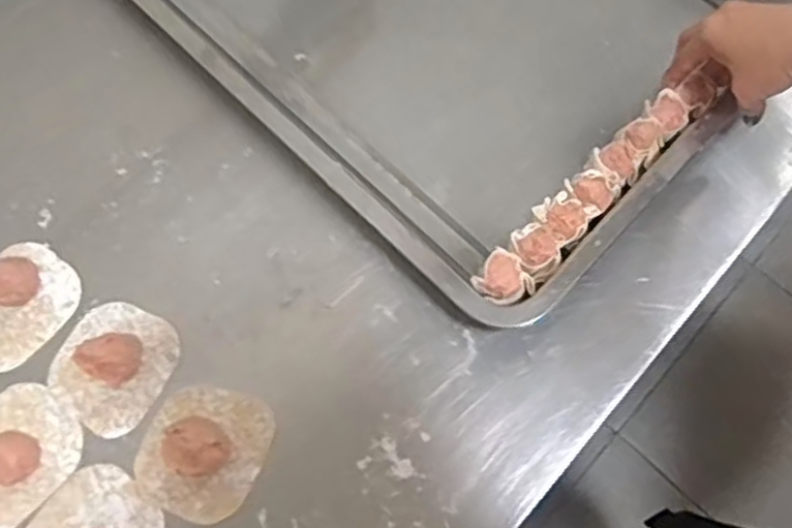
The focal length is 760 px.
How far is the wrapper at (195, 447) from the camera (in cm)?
48.0
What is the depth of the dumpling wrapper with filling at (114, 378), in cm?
50.2
